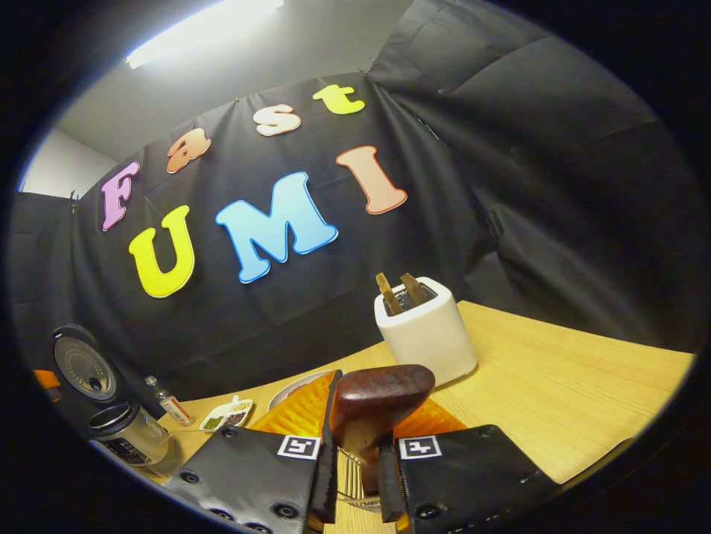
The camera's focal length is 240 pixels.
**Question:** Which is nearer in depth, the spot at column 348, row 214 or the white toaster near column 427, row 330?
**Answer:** The white toaster near column 427, row 330.

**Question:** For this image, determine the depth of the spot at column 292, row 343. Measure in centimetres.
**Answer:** About 66.9 cm.

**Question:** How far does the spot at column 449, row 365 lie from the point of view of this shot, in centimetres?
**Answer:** About 30.4 cm.

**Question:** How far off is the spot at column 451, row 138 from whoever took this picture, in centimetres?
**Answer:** About 68.4 cm.

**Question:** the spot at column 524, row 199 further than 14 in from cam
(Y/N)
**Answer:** Y.

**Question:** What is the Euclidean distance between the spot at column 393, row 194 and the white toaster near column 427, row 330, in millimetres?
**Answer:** About 598 mm.

